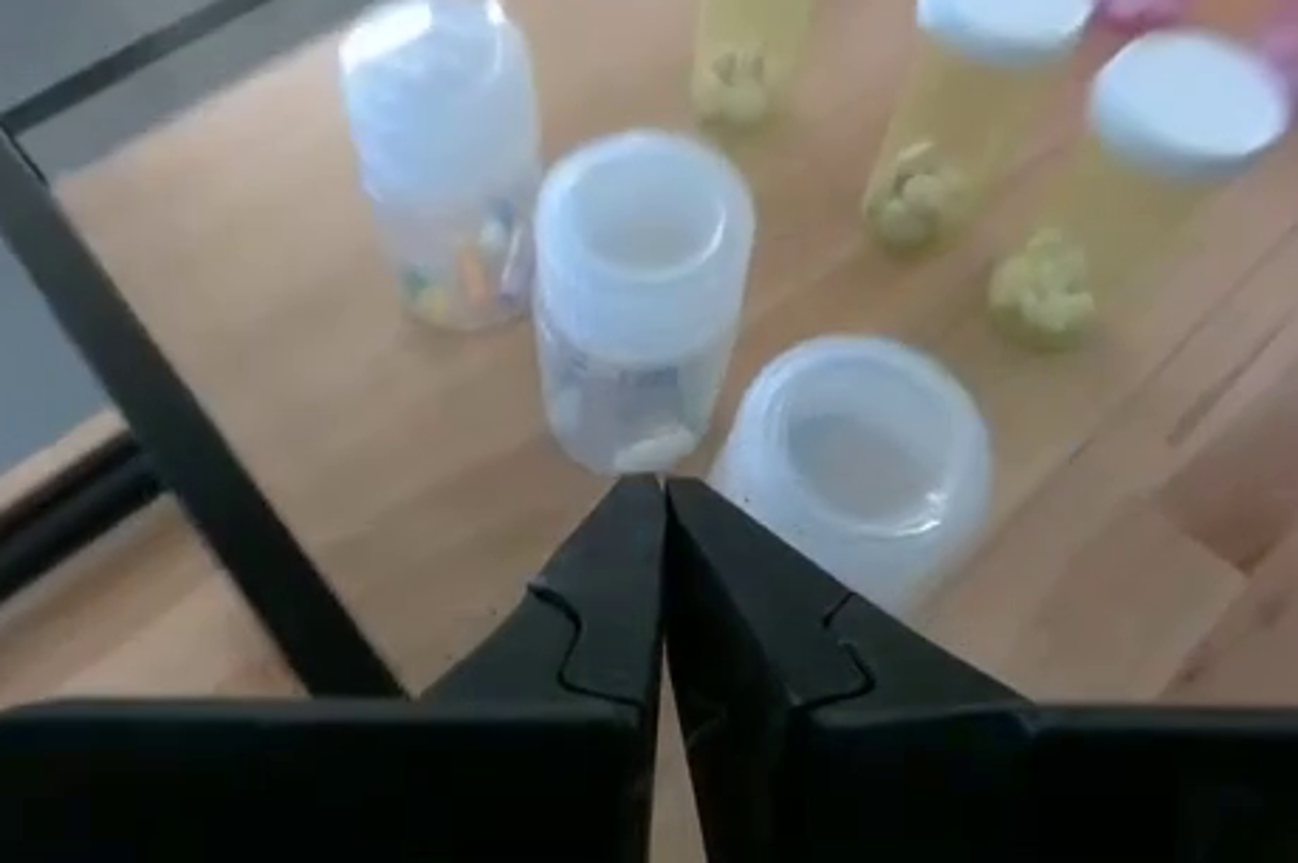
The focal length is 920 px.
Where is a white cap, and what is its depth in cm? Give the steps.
Position in the image: (1192, 105)
Edge pixels: (1108, 65), (1270, 146)
Size in pixels = sqrt((1270 - 1108)^2 + (146 - 65)^2) = 181 px
Actual size: about 2.7 cm
Distance = focal length * actual size / size in pixels = 920 * 2.7 / 181 = 13.7 cm
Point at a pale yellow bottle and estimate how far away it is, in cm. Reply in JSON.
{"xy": [1003, 12], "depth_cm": 15.2}
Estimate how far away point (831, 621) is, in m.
0.070
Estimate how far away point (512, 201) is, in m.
0.171
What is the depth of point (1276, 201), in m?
0.207
